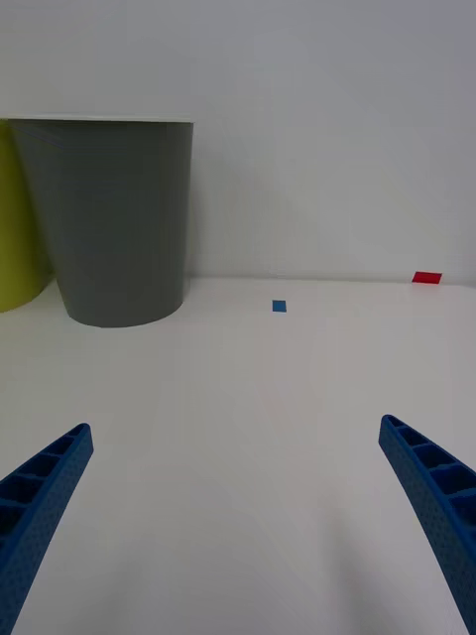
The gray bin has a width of 6.6 inches.
